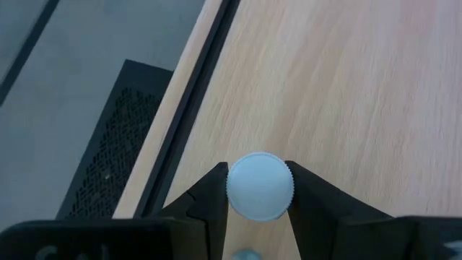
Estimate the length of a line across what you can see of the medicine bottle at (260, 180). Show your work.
Physical size ≈ 2.5 cm
Opposite edges: (260, 152), (260, 221)
Size in the image = 221 - 152 = 69 px
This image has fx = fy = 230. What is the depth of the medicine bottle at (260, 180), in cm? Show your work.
Depth = focal length × physical size / size in the image = 230 × 2.5 / 69 = 8.3 cm
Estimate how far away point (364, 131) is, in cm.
15.3
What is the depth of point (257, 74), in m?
0.170
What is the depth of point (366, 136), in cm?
15.2
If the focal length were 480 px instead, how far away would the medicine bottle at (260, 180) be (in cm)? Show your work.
Depth = focal length × physical size / size in the image = 480 × 2.5 / 69 = 17.4 cm
